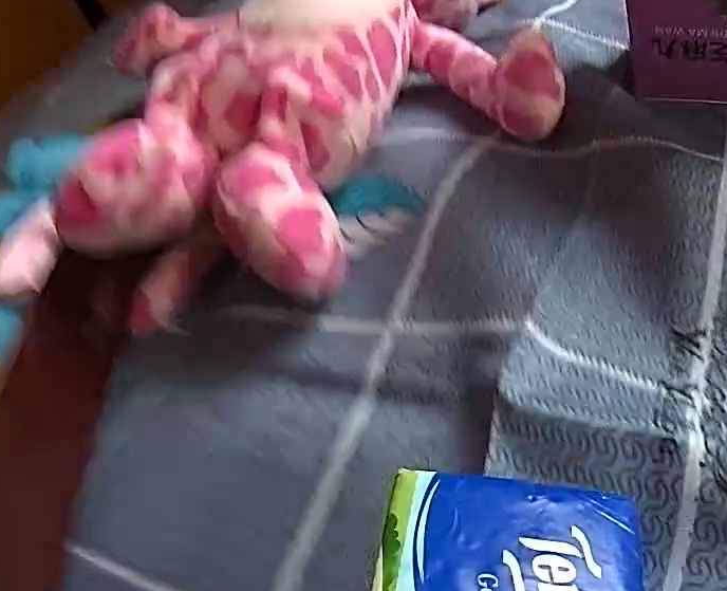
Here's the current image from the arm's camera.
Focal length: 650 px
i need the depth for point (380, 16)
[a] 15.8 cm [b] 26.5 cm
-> [b]
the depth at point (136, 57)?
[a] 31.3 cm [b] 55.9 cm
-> [a]
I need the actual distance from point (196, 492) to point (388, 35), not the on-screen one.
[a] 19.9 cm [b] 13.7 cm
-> [a]
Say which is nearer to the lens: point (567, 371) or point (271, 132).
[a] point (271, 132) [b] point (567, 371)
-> [b]
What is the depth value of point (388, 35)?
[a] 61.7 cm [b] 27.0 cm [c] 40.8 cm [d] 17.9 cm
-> [b]
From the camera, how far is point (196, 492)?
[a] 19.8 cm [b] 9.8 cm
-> [a]
